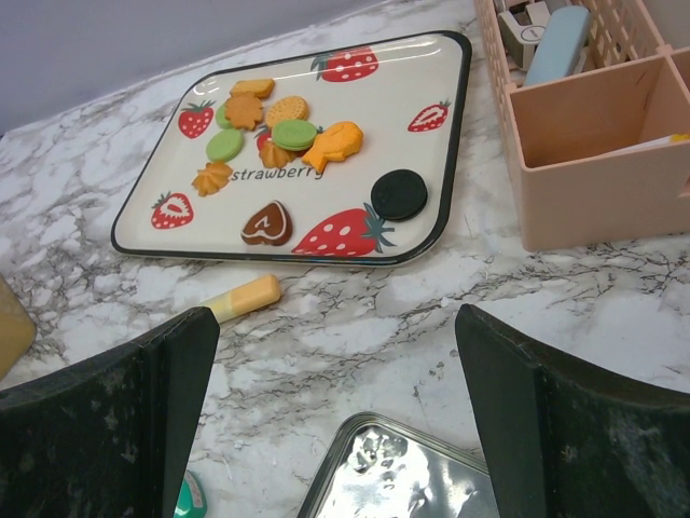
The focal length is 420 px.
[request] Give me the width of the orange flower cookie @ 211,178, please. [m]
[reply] I'd say 0.041 m.
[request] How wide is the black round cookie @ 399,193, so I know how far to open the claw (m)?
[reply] My estimate is 0.046 m.
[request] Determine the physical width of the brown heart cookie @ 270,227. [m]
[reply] The brown heart cookie @ 270,227: about 0.043 m.
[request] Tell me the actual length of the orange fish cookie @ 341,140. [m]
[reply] Looks like 0.061 m.
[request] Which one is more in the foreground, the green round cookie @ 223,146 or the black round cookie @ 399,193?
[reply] Looks like the black round cookie.
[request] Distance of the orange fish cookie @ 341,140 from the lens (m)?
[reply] Around 0.384 m.
